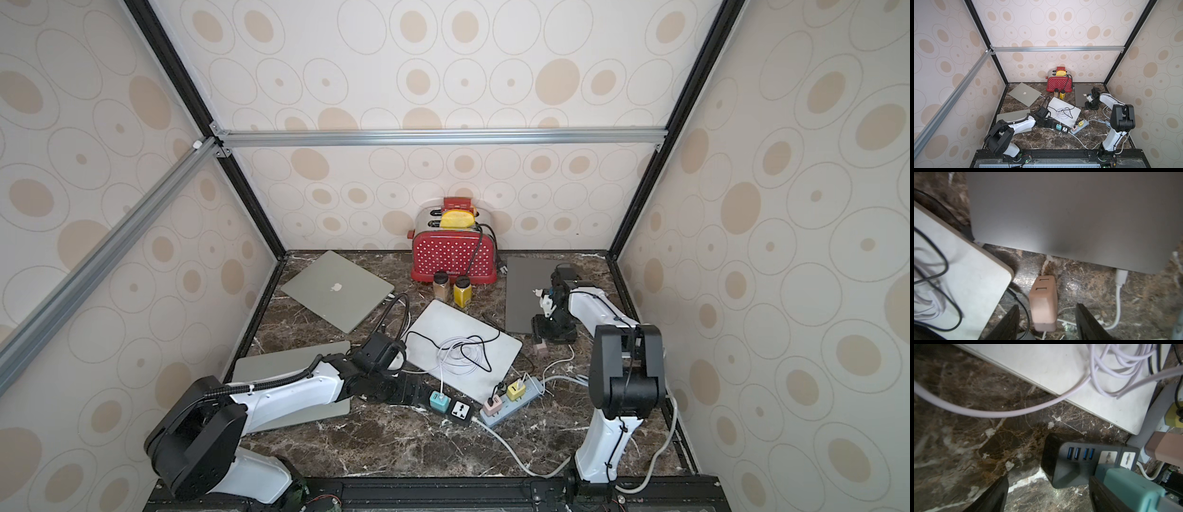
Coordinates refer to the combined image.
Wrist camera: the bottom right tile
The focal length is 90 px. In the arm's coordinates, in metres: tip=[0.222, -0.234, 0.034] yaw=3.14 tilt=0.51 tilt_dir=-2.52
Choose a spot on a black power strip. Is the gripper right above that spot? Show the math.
Black power strip: at (1074, 464)
Spot straight below the gripper: (1047, 481)
Offset right in the image ~ 0.028 m
Offset up in the image ~ 0.013 m
Image right, in the arm's axes = (cos(yaw), sin(yaw)) = (cos(3.14), sin(3.14)) = (-1.000, 0.002)
Image up, in the arm's axes = (-sin(yaw), cos(yaw)) = (-0.002, -1.000)
Move = offset right * image right + offset up * image up = 0.028 * (-1.000, 0.002) + 0.013 * (-0.002, -1.000) = (-0.028, -0.013) m
New position = tip + move = (0.222, -0.234) + (-0.028, -0.013) = (0.194, -0.247) m
Distance to move = sqrt((-0.028)**2 + (-0.013)**2) = 0.031 m
Lined up (within 0.02 m)? 0.031 >= 0.02, so no
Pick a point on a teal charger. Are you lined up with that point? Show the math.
Teal charger: at (1129, 483)
Spot straight below the gripper: (1047, 481)
Offset right in the image ~ 0.066 m
Offset up in the image ~ 0.004 m
Image right, in the arm's axes = (cos(yaw), sin(yaw)) = (cos(3.14), sin(3.14)) = (-1.000, 0.002)
Image up, in the arm's axes = (-sin(yaw), cos(yaw)) = (-0.002, -1.000)
Move = offset right * image right + offset up * image up = 0.066 * (-1.000, 0.002) + 0.004 * (-0.002, -1.000) = (-0.066, -0.004) m
New position = tip + move = (0.222, -0.234) + (-0.066, -0.004) = (0.156, -0.238) m
Distance to move = sqrt((-0.066)**2 + (-0.004)**2) = 0.066 m
Lined up (within 0.02 m)? 0.066 >= 0.02, so no
